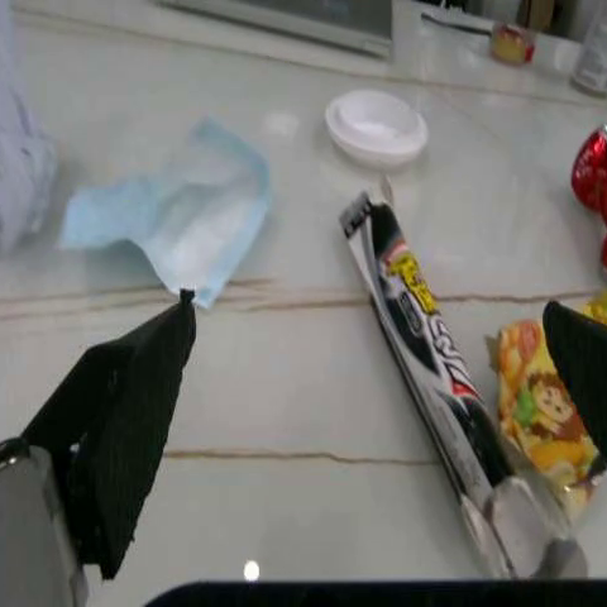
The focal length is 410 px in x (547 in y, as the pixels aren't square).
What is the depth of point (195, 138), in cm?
34.2
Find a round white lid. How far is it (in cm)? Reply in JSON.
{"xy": [374, 127], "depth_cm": 39.7}
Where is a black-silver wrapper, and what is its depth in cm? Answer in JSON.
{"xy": [431, 335], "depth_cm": 21.2}
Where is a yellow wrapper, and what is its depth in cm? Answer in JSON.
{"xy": [539, 417], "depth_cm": 20.7}
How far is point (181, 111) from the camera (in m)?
0.369
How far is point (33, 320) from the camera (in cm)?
22.1
